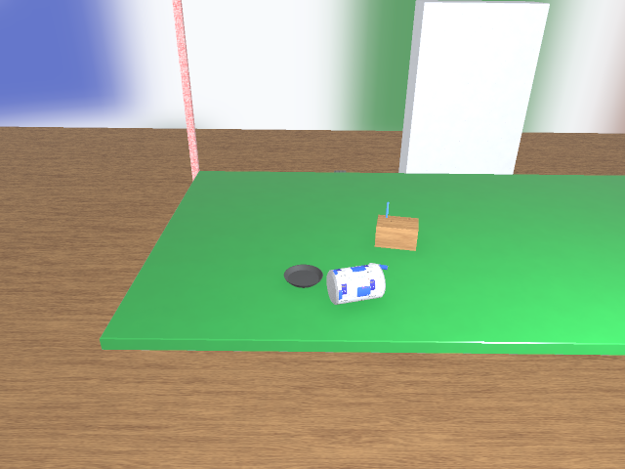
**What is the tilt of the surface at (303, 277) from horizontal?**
0°.

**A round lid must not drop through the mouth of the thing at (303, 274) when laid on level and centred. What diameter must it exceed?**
3 inches.

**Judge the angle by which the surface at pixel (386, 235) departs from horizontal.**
90°.

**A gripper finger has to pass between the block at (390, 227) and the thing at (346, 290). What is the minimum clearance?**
7 inches.

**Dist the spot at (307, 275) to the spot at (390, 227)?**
10 inches.

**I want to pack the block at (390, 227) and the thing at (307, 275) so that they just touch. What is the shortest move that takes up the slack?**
8 inches.

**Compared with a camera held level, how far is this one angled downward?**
28°.

